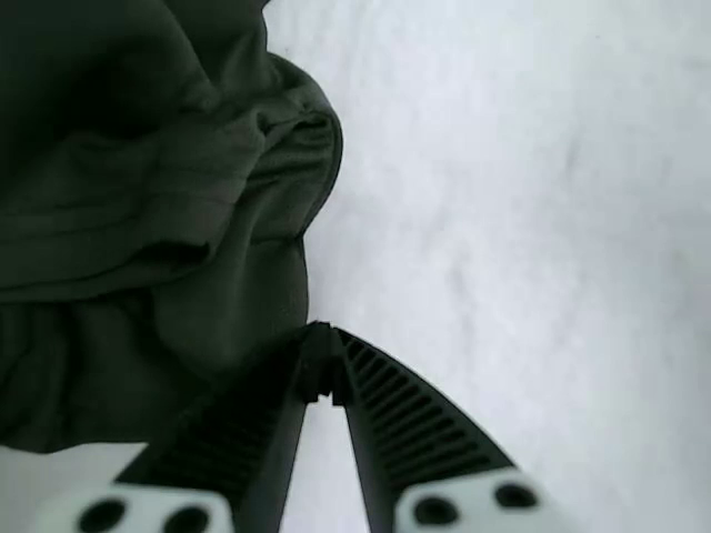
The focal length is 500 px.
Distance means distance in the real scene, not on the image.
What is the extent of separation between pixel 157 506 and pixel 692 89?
15.7 cm

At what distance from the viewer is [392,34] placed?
14.0cm

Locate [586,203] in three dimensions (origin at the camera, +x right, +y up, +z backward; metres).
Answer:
(0.062, 0.017, -0.136)

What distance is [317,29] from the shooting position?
0.141m

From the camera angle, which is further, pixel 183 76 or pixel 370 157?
pixel 370 157

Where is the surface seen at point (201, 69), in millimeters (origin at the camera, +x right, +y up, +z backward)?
(-36, 46, -119)

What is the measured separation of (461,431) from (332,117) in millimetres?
81

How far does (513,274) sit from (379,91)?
63 millimetres

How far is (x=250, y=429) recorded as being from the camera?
0.300ft

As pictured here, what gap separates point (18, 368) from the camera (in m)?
0.126

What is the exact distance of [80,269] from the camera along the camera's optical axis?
0.367 ft

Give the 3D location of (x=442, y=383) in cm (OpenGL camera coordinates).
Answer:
(2.4, -3.2, -13.7)

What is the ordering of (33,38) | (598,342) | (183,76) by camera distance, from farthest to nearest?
(598,342)
(183,76)
(33,38)

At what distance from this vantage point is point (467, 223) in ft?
0.451

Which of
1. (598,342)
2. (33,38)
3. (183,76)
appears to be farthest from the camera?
(598,342)

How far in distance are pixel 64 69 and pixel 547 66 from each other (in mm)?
116

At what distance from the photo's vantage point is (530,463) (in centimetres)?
13.5

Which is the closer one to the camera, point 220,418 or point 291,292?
point 220,418

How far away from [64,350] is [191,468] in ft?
0.224

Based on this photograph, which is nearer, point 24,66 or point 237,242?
point 24,66

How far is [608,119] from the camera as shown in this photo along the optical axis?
0.136 m

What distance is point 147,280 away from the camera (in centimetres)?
11.4

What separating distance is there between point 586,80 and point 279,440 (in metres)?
0.121
